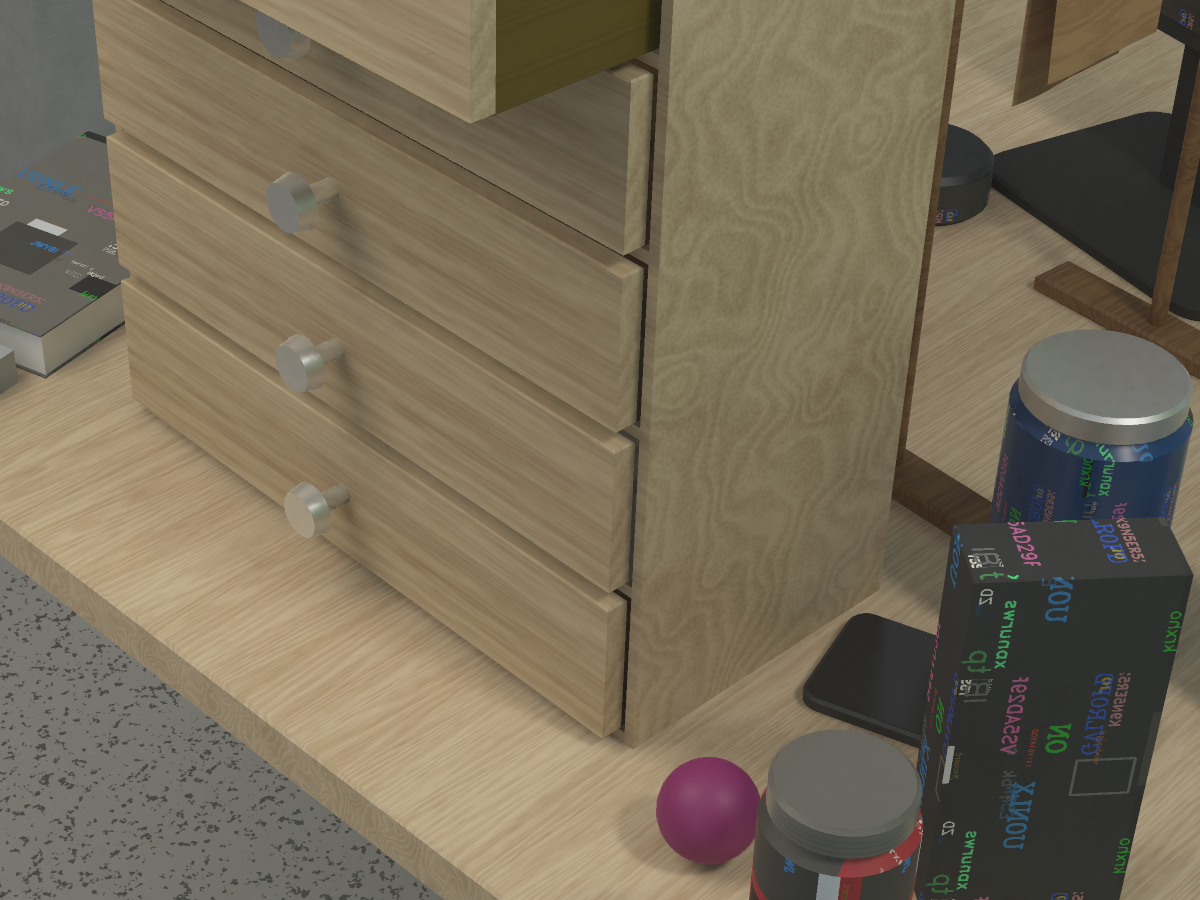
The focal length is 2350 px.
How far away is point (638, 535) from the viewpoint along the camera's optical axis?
3.321ft

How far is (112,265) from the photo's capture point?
1.359 meters

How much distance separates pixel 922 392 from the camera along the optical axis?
1330 millimetres

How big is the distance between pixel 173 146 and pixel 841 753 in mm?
483

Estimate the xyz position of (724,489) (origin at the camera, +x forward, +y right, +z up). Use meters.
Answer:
(1.038, 0.055, -0.017)

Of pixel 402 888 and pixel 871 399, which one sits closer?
pixel 871 399

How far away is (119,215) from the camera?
1.215m

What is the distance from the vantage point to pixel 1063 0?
44.92 inches

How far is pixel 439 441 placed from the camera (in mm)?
1077

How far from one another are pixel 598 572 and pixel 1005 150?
2.163 feet

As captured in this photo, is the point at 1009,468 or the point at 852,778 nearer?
the point at 852,778

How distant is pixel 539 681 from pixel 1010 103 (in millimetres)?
707

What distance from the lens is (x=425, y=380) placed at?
1.066 m

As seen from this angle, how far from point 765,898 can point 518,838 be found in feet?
0.605

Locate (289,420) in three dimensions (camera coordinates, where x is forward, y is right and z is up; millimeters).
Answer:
(1170, -155, 15)

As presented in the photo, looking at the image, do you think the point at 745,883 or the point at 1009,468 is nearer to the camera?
the point at 745,883

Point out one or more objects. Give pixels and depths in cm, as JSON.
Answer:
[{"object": "jar", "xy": [838, 821], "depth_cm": 84.3}]

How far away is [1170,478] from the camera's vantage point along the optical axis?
107.6 centimetres
